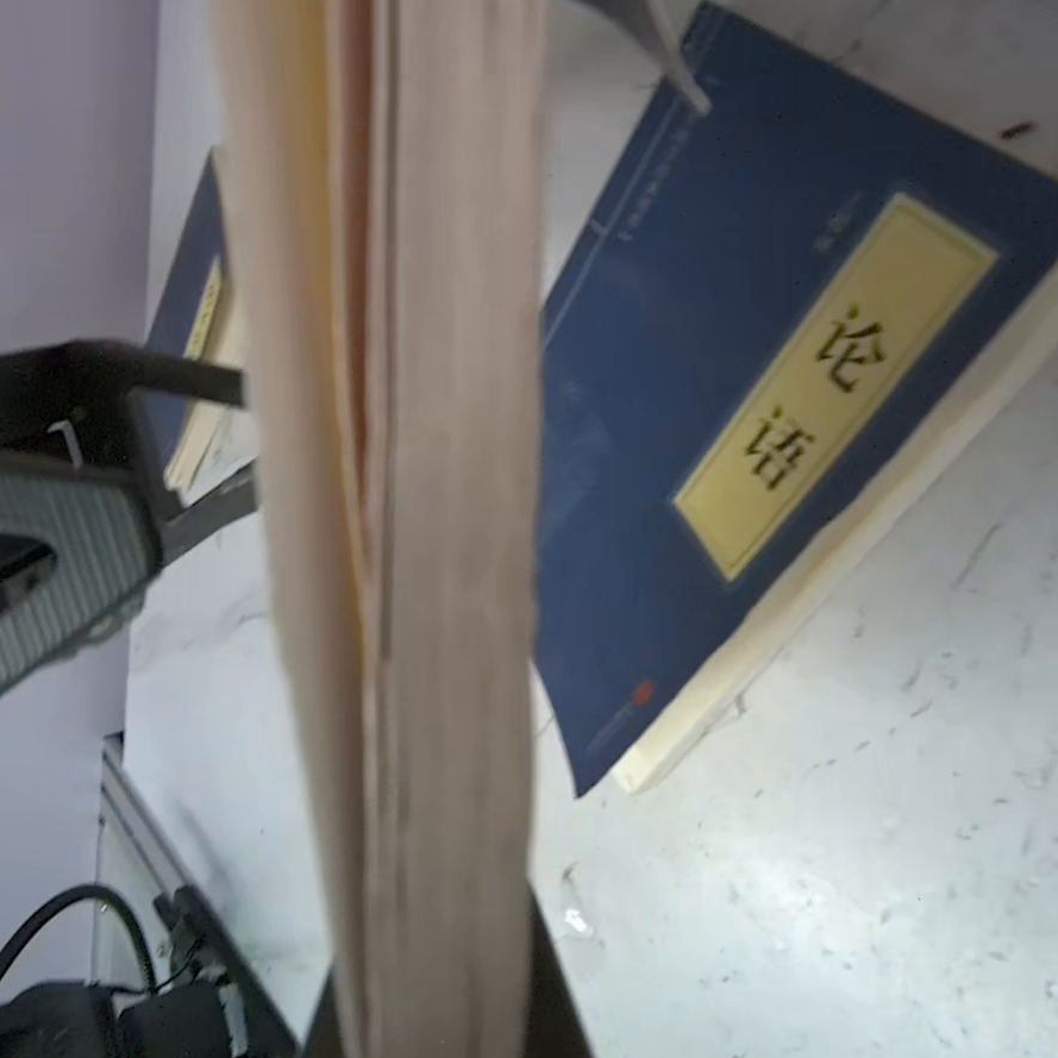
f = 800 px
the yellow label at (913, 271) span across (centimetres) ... 2.8
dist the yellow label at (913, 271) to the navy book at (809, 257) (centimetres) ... 2.8
